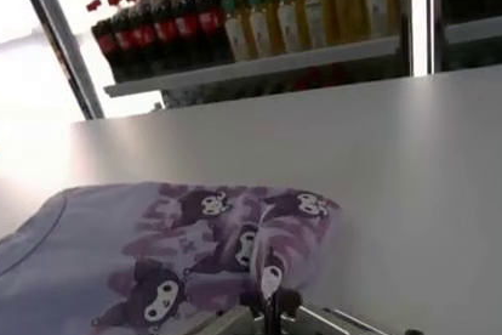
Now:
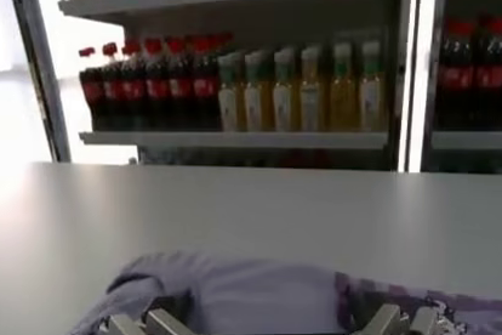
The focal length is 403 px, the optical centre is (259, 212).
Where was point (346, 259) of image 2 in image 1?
[325, 167]
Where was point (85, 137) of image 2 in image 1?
[110, 91]
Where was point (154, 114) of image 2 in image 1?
[168, 57]
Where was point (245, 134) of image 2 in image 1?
[257, 61]
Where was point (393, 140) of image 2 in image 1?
[405, 42]
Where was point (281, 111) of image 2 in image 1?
[289, 31]
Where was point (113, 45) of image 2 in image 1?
out of view
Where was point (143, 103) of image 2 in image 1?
[156, 48]
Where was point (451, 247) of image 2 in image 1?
[418, 144]
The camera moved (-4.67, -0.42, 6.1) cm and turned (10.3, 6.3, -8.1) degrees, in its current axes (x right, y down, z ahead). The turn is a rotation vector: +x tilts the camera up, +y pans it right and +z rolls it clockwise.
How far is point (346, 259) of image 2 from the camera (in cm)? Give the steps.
In image 1: (325, 167)
Lens distortion: small
With the camera's turn undone = (325, 167) rotated by (-10.3, -6.3, 8.1) degrees = (281, 246)
Shift in x = 281 - 346 = -65 px
Pixels from centre = 281 - 259 = 22 px
Depth = (focal length · move right - pixels from centre · move ahead) / shift = (403 · (-4.67) - 22 · 6.1) / (-65) = (-1882.01 - 134.2) / (-65) = -2016.21 / (-65) = 31.0 cm
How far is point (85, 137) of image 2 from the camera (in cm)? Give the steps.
In image 1: (110, 91)
Lens distortion: small
With the camera's turn undone = (110, 91) rotated by (-10.3, -6.3, 8.1) degrees = (79, 140)
Shift in x = 79 - 85 = -6 px, too small to triangulate
Estimated depth ≈ 122.8 cm
